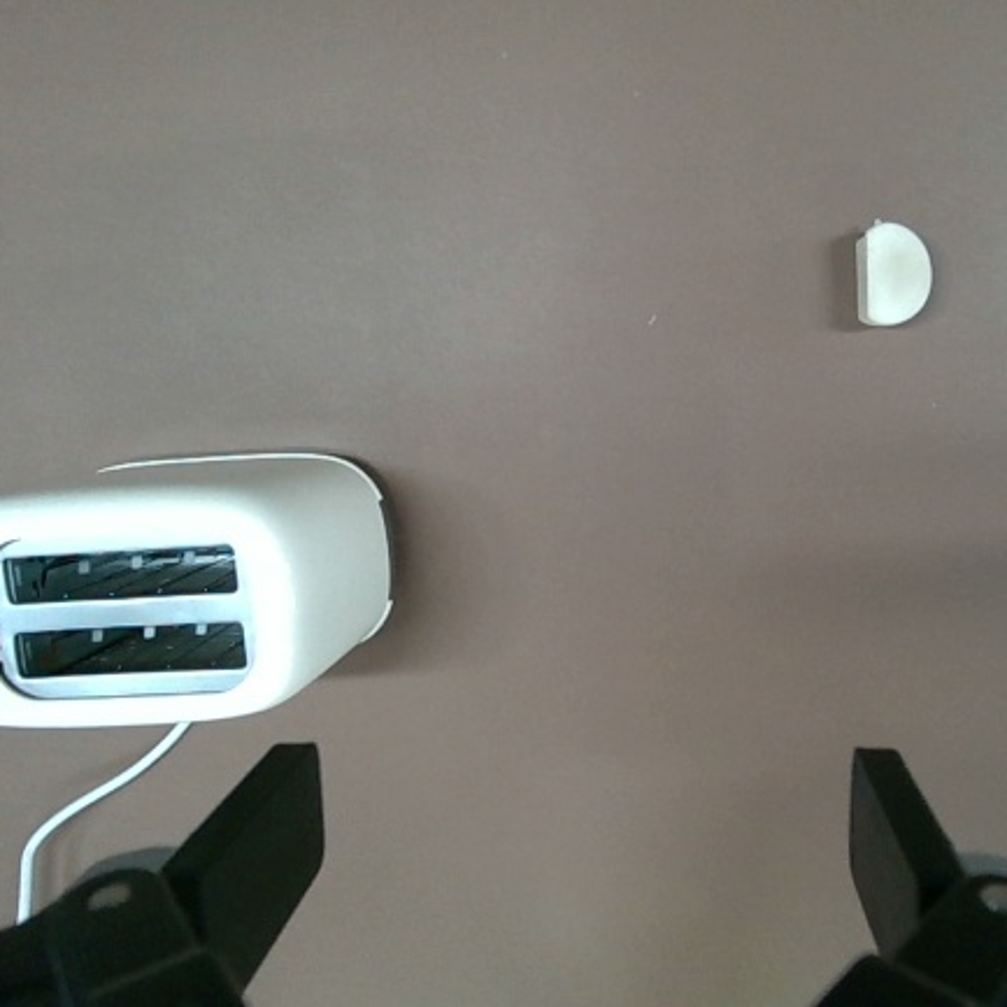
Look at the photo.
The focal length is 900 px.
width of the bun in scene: 48 mm
